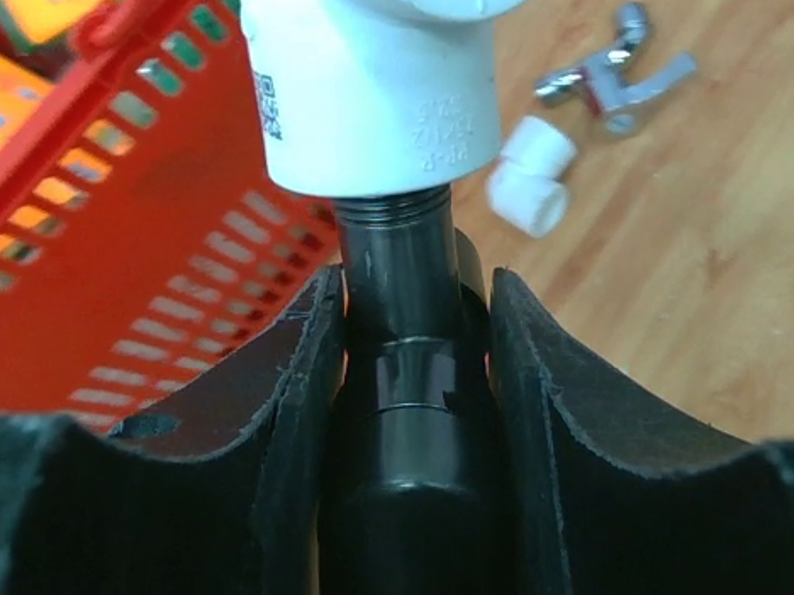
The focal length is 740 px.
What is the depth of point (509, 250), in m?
0.433
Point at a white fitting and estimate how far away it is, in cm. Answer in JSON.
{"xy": [525, 190], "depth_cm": 40.9}
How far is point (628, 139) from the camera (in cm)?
43.1
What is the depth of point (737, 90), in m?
0.415
